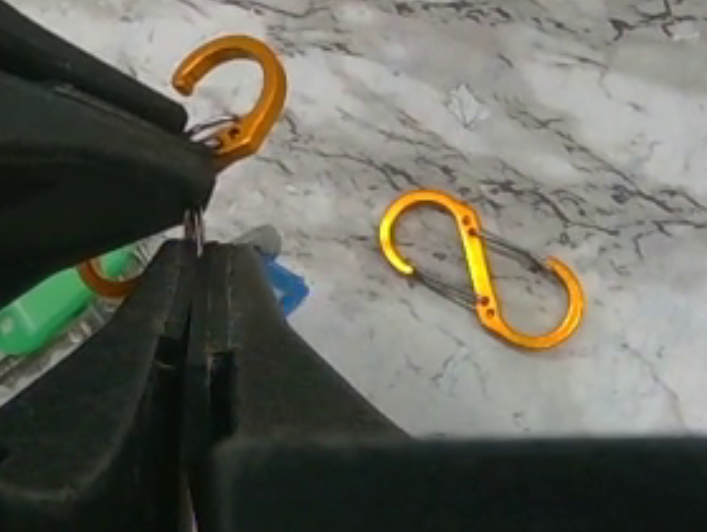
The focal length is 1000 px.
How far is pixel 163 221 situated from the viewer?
0.159 m

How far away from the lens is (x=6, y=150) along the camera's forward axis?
0.110m

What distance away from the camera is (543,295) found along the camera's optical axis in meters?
0.243

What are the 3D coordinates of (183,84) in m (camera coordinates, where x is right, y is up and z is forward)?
(-0.030, 0.032, 0.171)

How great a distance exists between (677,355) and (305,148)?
3.97 inches

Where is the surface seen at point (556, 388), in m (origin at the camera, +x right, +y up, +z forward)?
(0.046, -0.027, 0.239)

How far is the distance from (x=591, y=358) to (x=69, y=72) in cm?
15.0

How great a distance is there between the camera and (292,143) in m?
0.258

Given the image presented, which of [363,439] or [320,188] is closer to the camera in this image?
[363,439]

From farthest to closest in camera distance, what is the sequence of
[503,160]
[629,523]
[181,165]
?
[503,160]
[181,165]
[629,523]

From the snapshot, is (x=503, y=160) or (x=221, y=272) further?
(x=503, y=160)

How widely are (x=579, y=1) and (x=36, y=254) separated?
0.165 metres

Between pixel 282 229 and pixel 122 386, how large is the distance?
165 millimetres

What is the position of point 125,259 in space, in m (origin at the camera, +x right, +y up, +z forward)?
(-0.059, 0.002, 0.255)

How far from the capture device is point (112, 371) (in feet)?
0.308

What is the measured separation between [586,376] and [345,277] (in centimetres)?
6.0

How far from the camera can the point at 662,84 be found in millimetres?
249

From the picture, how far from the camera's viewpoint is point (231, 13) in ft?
0.878

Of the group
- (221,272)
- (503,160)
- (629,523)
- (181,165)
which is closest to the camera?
(629,523)

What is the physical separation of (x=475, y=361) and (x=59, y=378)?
16.1 cm

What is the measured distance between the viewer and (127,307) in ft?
0.369

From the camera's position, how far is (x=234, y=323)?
0.354 feet

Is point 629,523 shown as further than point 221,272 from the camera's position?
No
